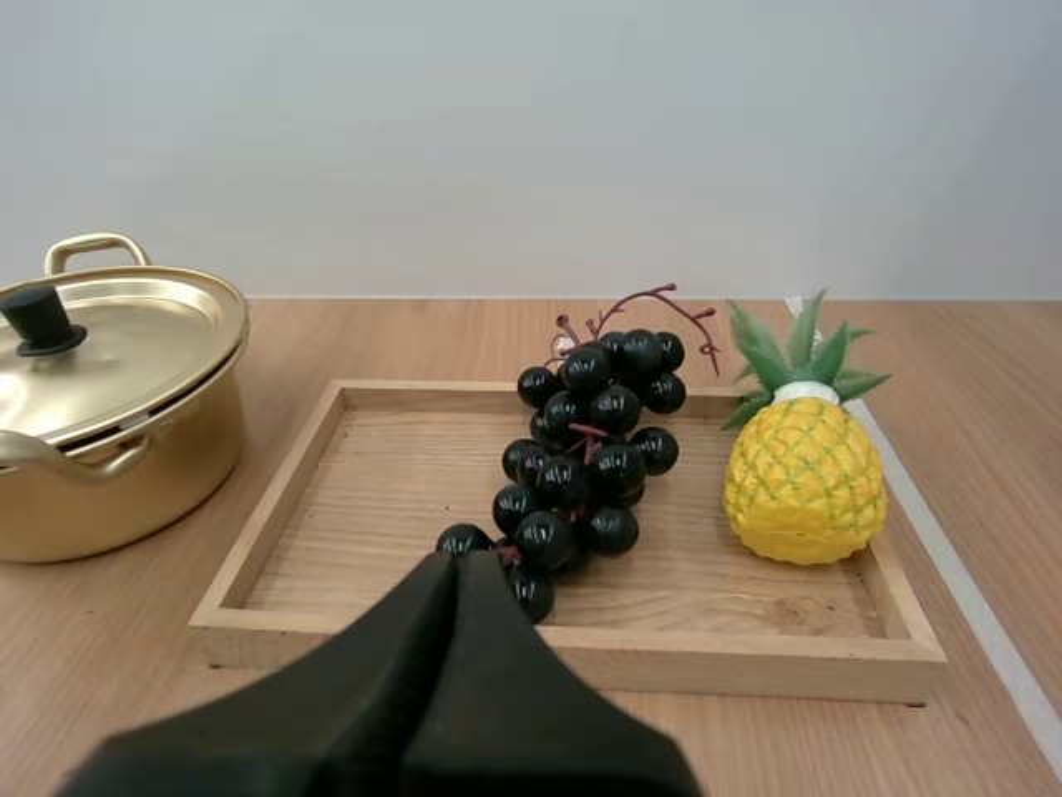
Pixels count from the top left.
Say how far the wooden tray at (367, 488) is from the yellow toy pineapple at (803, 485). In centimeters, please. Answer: 19.4
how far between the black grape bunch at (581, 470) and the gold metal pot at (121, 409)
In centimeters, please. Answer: 18.3
